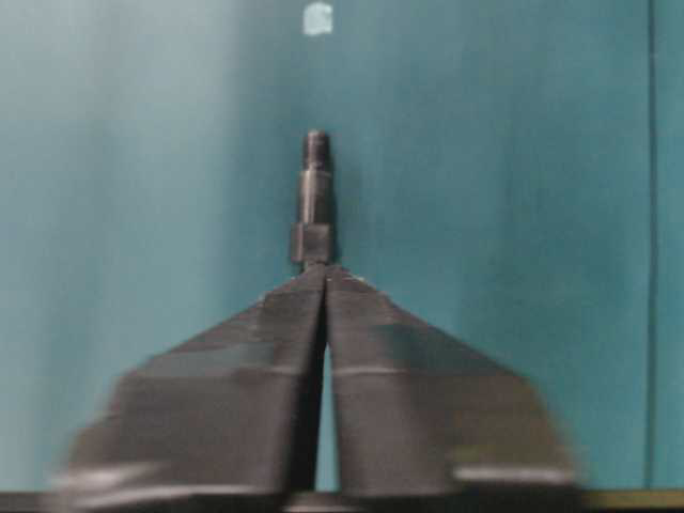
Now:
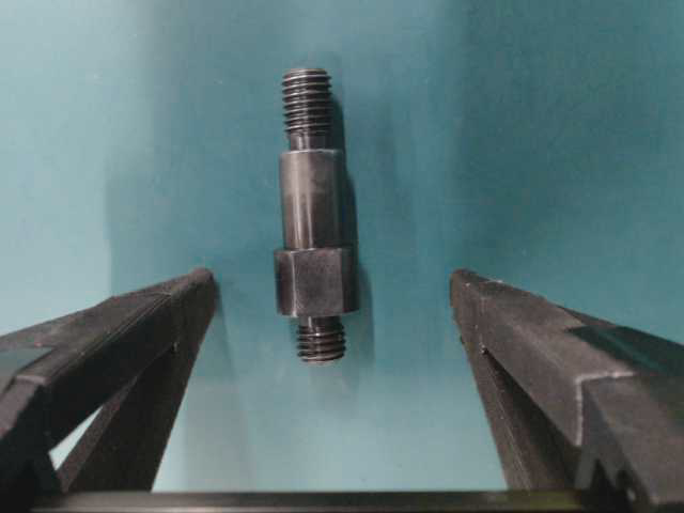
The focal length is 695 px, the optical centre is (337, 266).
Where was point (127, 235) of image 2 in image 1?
[201, 196]
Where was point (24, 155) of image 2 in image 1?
[150, 144]
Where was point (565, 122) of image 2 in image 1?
[454, 164]
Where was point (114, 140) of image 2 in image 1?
[202, 142]
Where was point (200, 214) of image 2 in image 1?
[244, 189]
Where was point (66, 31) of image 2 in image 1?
[185, 82]
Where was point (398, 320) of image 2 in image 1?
[352, 264]
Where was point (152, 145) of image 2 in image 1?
[222, 148]
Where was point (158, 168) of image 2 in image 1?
[224, 160]
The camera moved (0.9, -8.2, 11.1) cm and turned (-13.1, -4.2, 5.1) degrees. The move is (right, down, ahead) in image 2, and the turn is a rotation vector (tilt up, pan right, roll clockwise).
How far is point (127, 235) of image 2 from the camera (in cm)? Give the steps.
Match in image 1: (201, 196)
Lens distortion: small
Corrected for the turn = (201, 196) rotated by (13.1, 4.2, -5.1) degrees = (235, 42)
Disparity in y = 42 - 235 = -193 px
Pixels from centre = 42 - 266 = -224 px
Depth = (focal length × move down - pixels from centre × move ahead) / disparity = (695 × (-8.2) - (-224) × 11.1) / (-193) = (-5699 - (-2486.4)) / (-193) = -3212.6 / (-193) = 16.6 cm
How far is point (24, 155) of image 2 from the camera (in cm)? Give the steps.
Match in image 1: (150, 144)
Lens distortion: small
Corrected for the turn = (150, 144) rotated by (13.1, 4.2, -5.1) degrees = (175, -9)
Disparity in y = -9 - 155 = -164 px
Pixels from centre = -9 - 266 = -275 px
Depth = (focal length × move down - pixels from centre × move ahead) / disparity = (695 × (-8.2) - (-275) × 11.1) / (-164) = (-5699 - (-3052.5)) / (-164) = -2646.5 / (-164) = 16.1 cm
